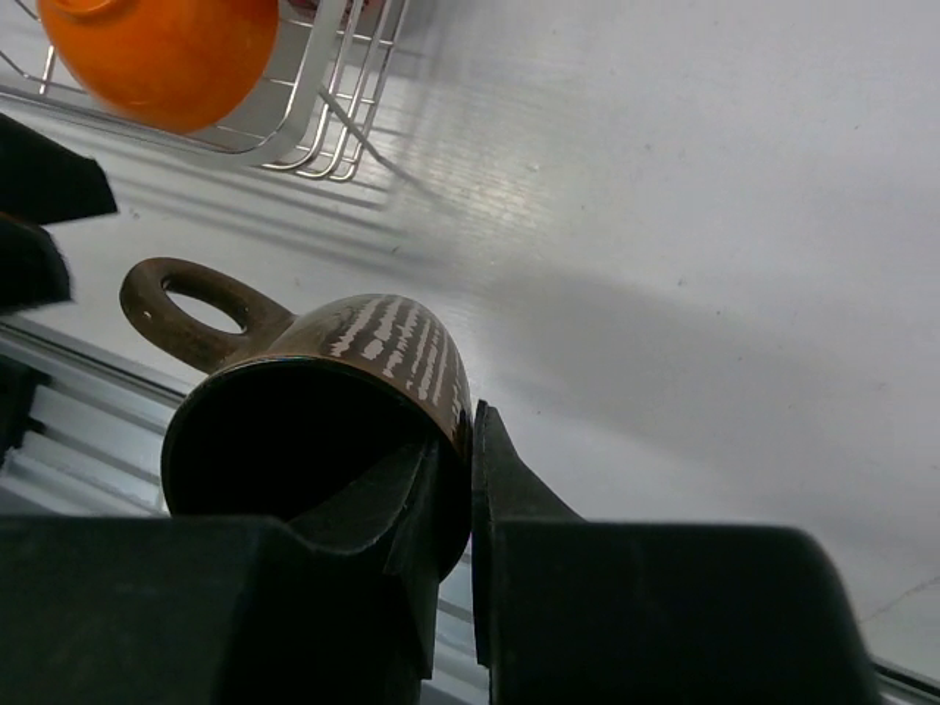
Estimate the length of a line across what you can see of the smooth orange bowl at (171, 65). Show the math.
True span ≈ 8.9 cm
Edge pixels: (68, 66), (265, 66)
Span in the image = 265 − 68 = 197 px
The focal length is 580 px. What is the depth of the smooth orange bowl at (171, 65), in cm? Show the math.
Depth = focal length × true span / span in the image = 580 × 8.9 / 197 = 26.2 cm
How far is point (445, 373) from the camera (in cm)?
14.1
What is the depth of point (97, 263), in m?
0.35
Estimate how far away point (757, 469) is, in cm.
27.2
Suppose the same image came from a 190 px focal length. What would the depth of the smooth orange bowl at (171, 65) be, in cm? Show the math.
Depth = focal length × true span / span in the image = 190 × 8.9 / 197 = 8.6 cm
